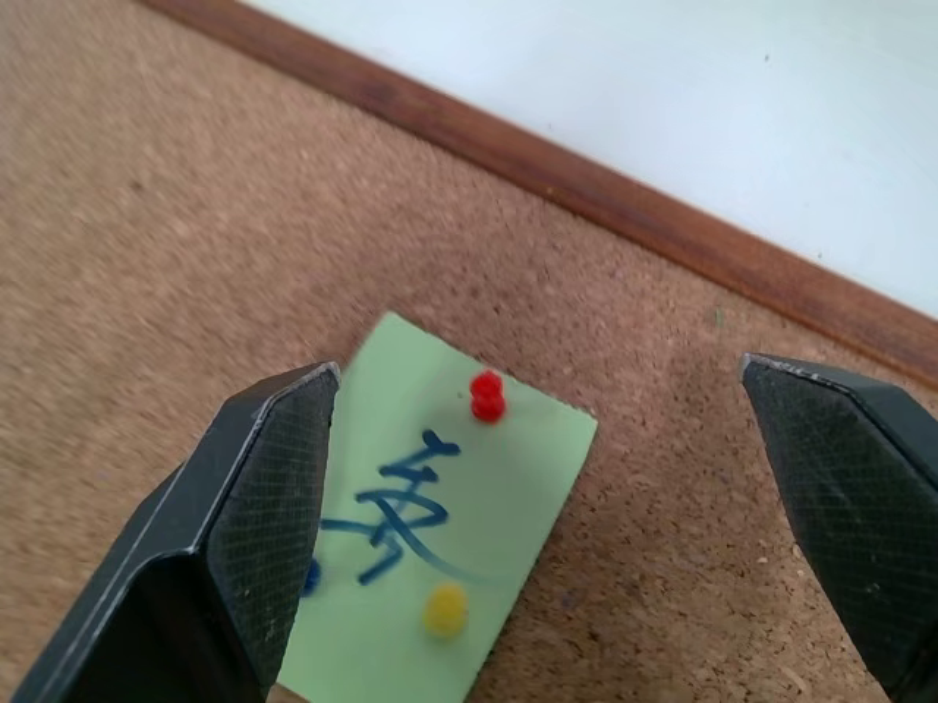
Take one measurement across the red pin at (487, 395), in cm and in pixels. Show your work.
True size ≈ 1.1 cm
Edges: (485, 369), (490, 423)
Size in pixels = sqrt((490 - 485)^2 + (423 - 369)^2) = 54 px
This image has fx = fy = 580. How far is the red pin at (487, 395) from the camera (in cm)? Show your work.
Distance from the camera = focal length * true size / size in pixels = 580 * 1.1 / 54 = 11.8 cm
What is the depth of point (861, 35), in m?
0.20
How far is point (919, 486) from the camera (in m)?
0.06
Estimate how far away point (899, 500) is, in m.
0.06
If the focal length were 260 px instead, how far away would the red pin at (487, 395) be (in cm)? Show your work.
Distance from the camera = focal length * true size / size in pixels = 260 * 1.1 / 54 = 5.3 cm
